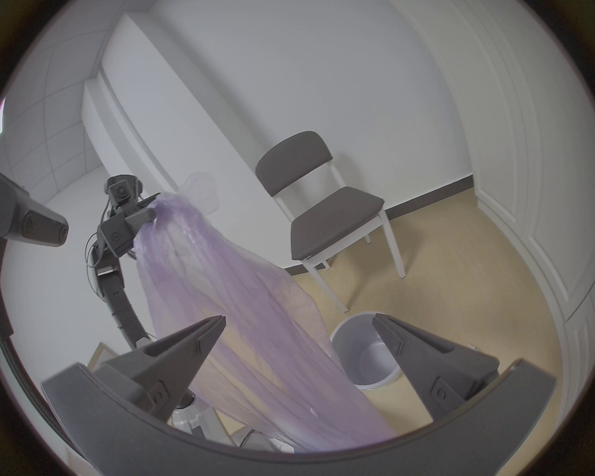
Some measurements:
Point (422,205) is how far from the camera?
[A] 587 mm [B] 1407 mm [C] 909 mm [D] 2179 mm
C

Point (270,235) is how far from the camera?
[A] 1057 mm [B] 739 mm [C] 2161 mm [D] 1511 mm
A

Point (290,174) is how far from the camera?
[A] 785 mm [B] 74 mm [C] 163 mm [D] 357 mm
A

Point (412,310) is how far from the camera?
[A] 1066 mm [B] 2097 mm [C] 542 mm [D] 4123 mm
C

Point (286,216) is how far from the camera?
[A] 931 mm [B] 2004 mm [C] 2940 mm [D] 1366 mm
A

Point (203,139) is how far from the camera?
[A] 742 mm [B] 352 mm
A

